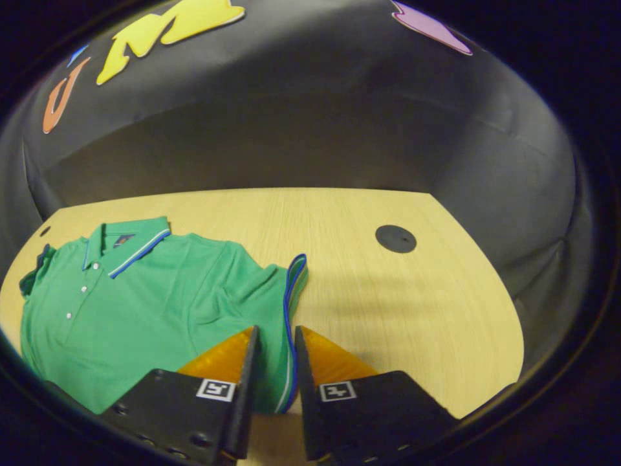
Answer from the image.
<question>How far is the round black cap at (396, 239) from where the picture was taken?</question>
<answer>23.6 cm.</answer>
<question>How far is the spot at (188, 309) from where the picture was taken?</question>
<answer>14.2 cm.</answer>
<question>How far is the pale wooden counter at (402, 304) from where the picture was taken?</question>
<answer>16.0 cm.</answer>
